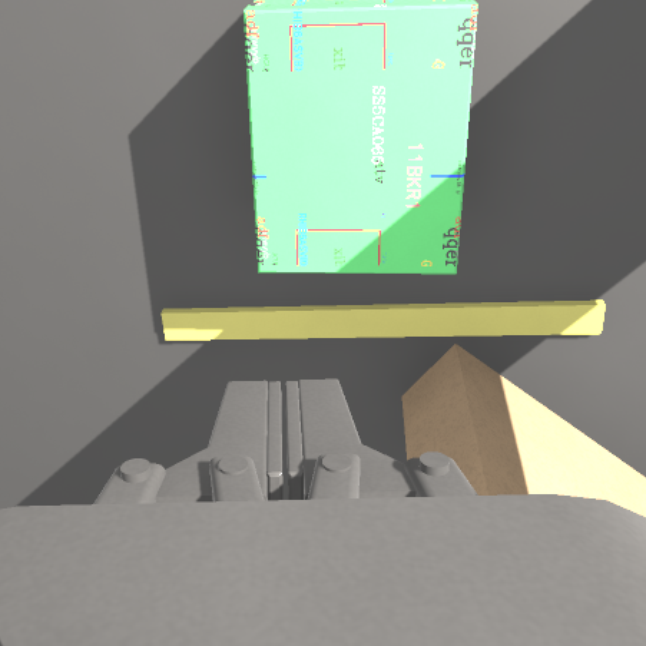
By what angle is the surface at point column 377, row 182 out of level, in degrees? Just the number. 0
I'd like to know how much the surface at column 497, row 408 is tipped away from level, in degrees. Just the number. 90
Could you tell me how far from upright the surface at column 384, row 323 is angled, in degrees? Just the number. 90
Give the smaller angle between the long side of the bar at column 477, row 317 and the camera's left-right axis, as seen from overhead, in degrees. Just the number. 3
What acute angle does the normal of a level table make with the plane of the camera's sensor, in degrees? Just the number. 60
